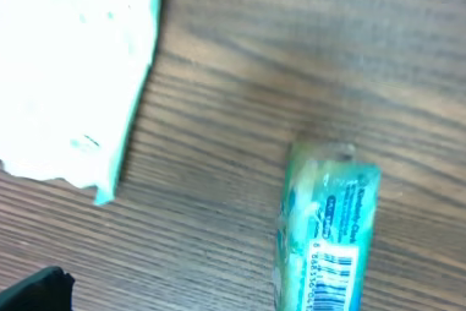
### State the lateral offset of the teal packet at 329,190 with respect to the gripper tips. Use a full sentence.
Measured left/right from the fingertips, the teal packet at 329,190 sits 15 millimetres right.

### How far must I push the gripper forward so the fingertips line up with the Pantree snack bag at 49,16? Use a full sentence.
In the gripper's forward direction, the gap from the tips to the Pantree snack bag at 49,16 measures 84 millimetres.

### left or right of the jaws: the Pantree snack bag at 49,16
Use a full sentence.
To reach the Pantree snack bag at 49,16, the hand has to go left.

